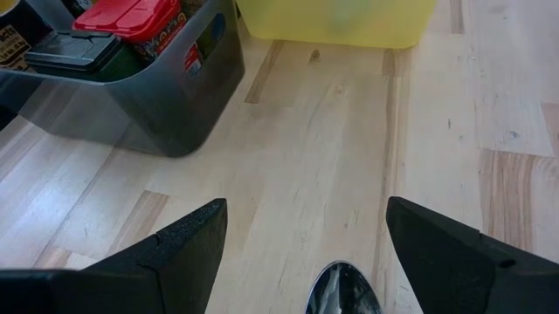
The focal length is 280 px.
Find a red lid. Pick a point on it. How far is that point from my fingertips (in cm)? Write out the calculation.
Where the fingertips would meet: at (308, 209), depth ≈ 11.0 cm
Red lid: at (134, 18), depth ≈ 17.4 cm
Ahead = object depth - fingertip depth = 17.4 - 11.0 = 6.4 cm
Right of the fingertips ≈ -10.2 cm
Down from the fingertips ≈ -10.7 cm
Total distance = √(ahead² + right² + down²) = √(6.4² + (-10.2)² + (-10.7)²) = 16.1 cm
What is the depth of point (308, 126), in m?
0.22
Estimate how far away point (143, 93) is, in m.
0.17
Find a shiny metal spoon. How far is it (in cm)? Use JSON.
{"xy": [342, 295], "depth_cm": 12.9}
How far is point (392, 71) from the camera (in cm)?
23.7
